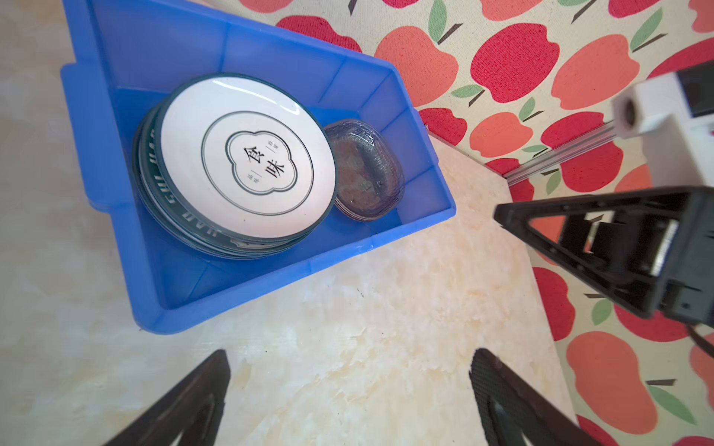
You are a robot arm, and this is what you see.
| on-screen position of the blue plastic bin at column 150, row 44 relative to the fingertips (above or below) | Above. |
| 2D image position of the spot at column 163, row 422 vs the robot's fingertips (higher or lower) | Lower. |
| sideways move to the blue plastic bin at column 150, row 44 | Left 17.5 centimeters. |
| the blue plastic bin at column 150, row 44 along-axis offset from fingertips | 20.2 centimeters. |
